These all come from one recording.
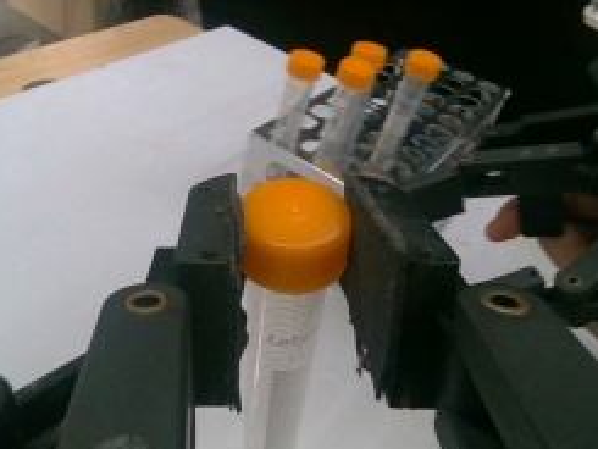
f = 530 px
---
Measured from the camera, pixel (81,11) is 170 cm away.
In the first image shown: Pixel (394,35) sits 111 cm from the camera.
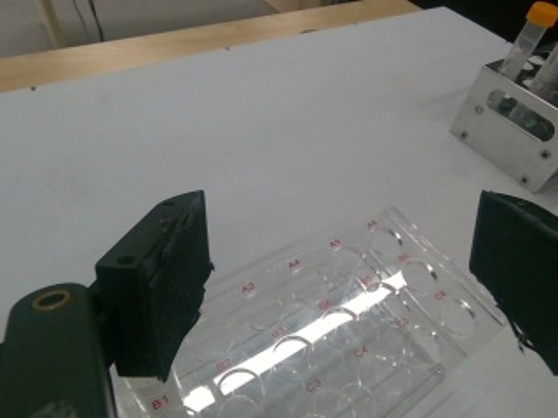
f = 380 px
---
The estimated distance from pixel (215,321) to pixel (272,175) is 18 cm.
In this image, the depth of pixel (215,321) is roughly 15 cm.
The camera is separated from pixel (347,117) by 38 cm.
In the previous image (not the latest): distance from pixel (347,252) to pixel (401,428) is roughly 22 cm
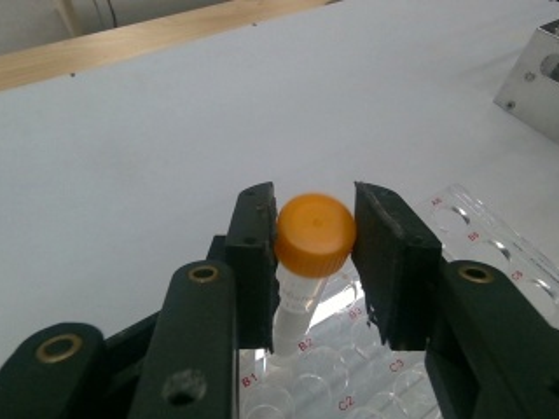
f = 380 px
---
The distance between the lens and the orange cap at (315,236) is 10 cm.
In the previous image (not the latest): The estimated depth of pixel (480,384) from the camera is 21 cm.
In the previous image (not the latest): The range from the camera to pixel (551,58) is 30 cm.
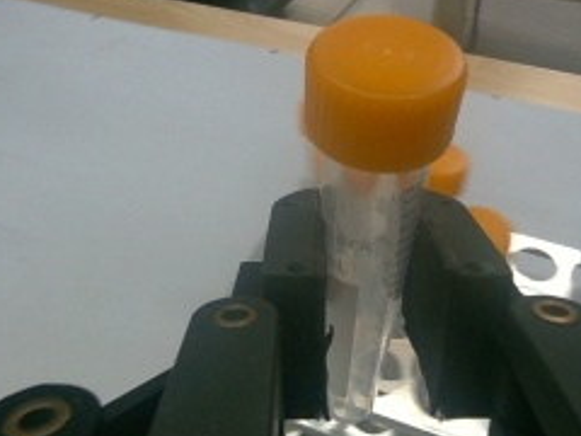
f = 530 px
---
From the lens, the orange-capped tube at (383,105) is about 6 cm away.
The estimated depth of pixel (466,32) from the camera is 156 cm.
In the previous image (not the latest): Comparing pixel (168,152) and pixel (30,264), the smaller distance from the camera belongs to pixel (30,264).
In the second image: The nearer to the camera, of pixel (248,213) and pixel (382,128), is pixel (248,213).
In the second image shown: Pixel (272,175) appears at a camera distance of 31 cm.
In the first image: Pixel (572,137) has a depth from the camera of 25 cm.
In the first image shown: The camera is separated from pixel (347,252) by 10 cm.
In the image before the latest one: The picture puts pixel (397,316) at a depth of 8 cm.
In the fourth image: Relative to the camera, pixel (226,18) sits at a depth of 59 cm.
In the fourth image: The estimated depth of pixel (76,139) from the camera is 41 cm.
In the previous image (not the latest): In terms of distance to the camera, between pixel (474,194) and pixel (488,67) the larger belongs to pixel (488,67).
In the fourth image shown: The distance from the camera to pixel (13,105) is 44 cm.
